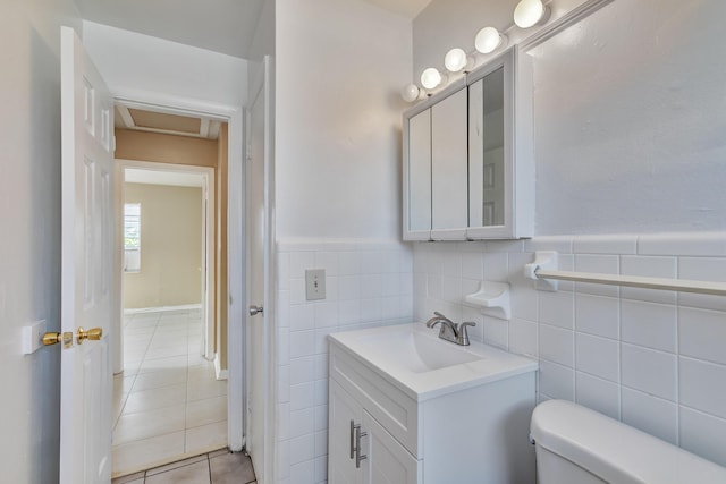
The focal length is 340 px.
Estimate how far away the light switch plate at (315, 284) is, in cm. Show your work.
Endpoints: (315, 269), (315, 300)
True size ≈ 13.6 cm
Apparent size = 300 − 269 = 31 px
Depth = focal length × true size ÷ apparent size = 340 × 13.6 ÷ 31 = 149.2 cm
